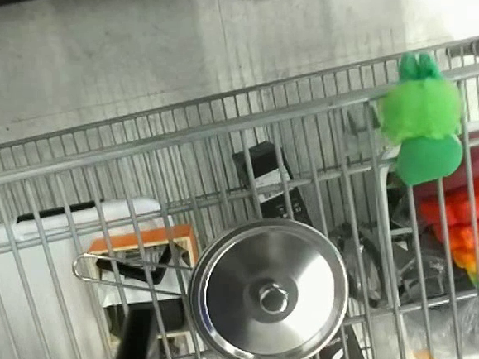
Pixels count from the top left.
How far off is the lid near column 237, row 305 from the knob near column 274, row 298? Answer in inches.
0.9
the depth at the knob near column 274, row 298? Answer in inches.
15.1
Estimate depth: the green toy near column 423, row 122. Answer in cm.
35.2
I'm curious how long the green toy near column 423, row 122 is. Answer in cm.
7.6
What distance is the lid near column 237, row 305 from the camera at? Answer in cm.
38.5
